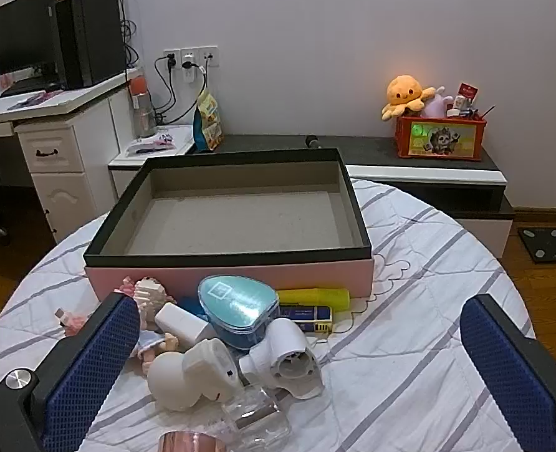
If you measured straight from the spot at pixel column 272, row 379 to the spot at pixel column 422, row 378 with a ruler, what would you get? Tell me briefly. Answer: roughly 12cm
In terms of distance from the camera, does the spot at pixel column 422, row 378 exceed the spot at pixel column 482, row 73? Answer: no
Tell me how far into the scene the spot at pixel column 358, row 57 sits, measured from the camera. Tell me briefly. Answer: Close to 135cm.
distance from the spot at pixel column 358, row 57 to the spot at pixel column 482, row 73? Answer in a sentence. Answer: The distance is about 51cm.
Depth reading at the spot at pixel column 98, row 434? Tell me briefly. Answer: 24cm from the camera.
From where this photo was taken, how far away is the spot at pixel column 167, row 53? Answer in a sentence. Answer: I'd estimate 146cm.
Estimate how far from the lens the spot at pixel column 272, row 379 is. Tell me briefly. Answer: About 27cm from the camera.
